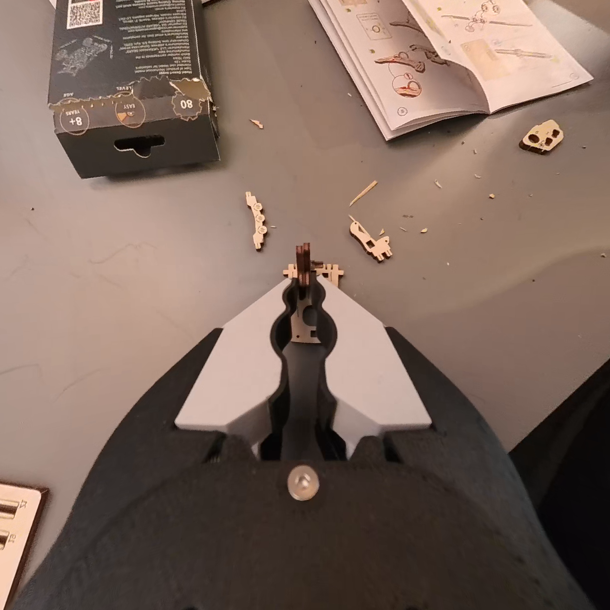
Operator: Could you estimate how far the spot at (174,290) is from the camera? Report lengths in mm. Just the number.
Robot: 157
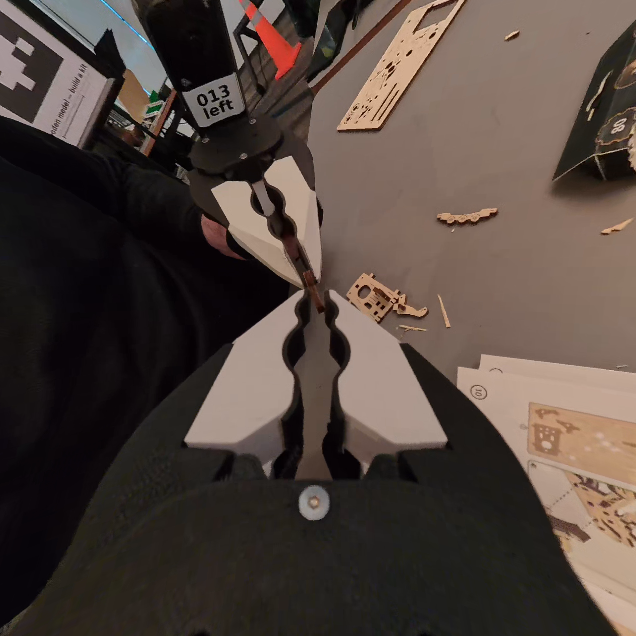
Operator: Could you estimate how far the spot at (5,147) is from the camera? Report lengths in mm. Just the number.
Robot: 248
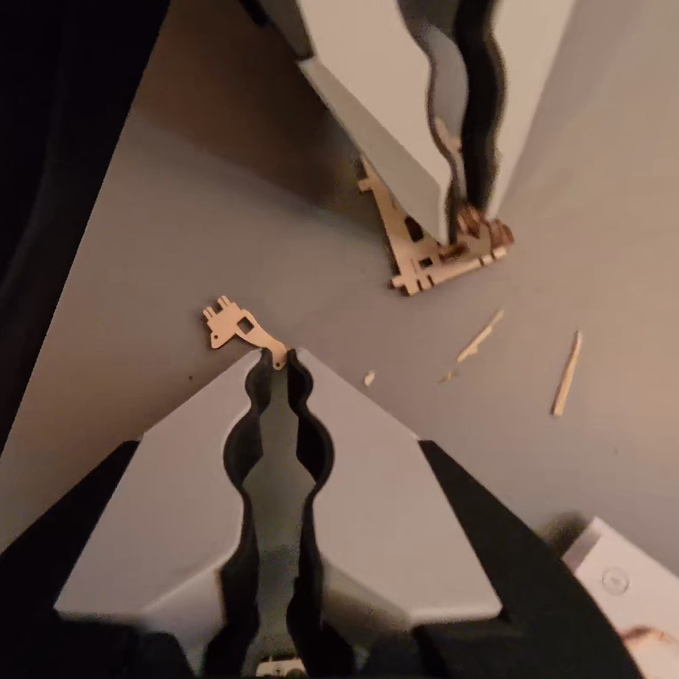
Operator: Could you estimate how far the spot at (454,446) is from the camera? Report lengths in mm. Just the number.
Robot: 149
